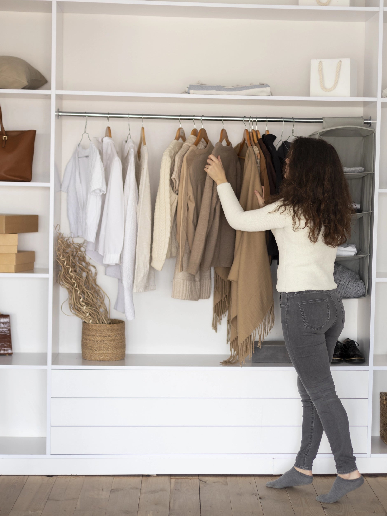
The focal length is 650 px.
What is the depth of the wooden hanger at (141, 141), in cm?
339.5
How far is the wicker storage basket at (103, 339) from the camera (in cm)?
332.0
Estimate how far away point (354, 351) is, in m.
3.389
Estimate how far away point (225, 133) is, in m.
3.398
